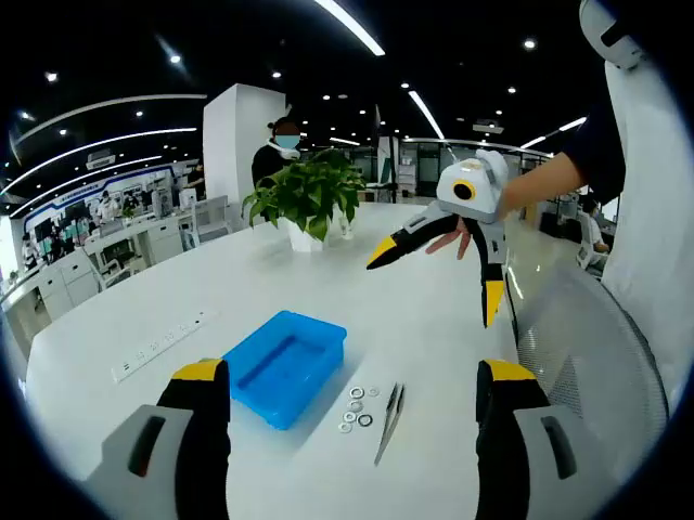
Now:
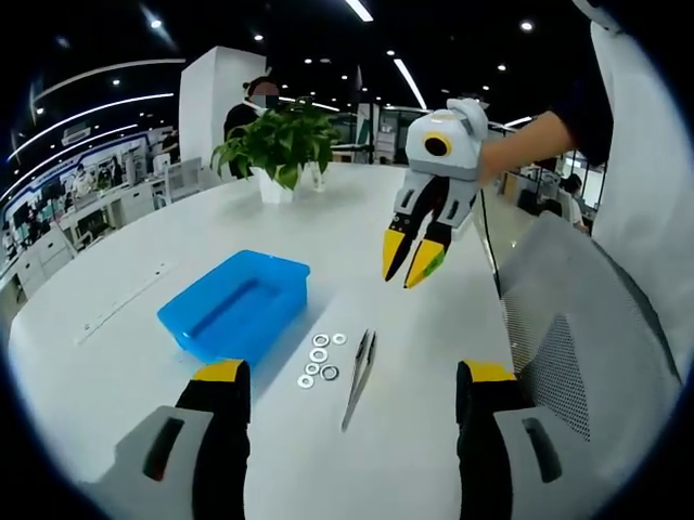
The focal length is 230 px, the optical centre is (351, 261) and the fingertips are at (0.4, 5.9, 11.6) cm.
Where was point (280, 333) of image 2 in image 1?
[320, 387]
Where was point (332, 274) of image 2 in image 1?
[364, 329]
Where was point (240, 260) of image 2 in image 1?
[281, 320]
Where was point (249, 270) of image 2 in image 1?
[290, 329]
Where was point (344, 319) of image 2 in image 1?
[376, 374]
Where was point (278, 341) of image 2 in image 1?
[319, 394]
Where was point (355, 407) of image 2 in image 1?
[386, 446]
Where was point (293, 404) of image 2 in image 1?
[333, 446]
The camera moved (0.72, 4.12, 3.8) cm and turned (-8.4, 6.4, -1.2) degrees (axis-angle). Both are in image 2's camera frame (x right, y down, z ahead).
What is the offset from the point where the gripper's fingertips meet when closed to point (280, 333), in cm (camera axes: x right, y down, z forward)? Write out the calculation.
In image 1: (320, 387)
Lens distortion: too large to triangulate
Depth by eye ≈ 24.8 cm
Right of the camera ≈ -8.3 cm
Down from the camera ≈ 8.4 cm
From the fingertips = (right, down, depth) − fingertips = (-8.3, 8.4, 24.8) − (0.4, 5.9, 11.6) = (-8.7, 2.5, 13.2) cm
Between the fingers? no
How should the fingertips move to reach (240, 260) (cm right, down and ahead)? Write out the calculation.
In image 1: (281, 320)
Lens distortion: too large to triangulate
Depth by eye ≈ 30.6 cm
Right of the camera ≈ -16.2 cm
Down from the camera ≈ -0.1 cm
From the fingertips = (right, down, depth) − fingertips = (-16.2, -0.1, 30.6) − (0.4, 5.9, 11.6) = (-16.6, -6.0, 19.0) cm
Between the fingers? no
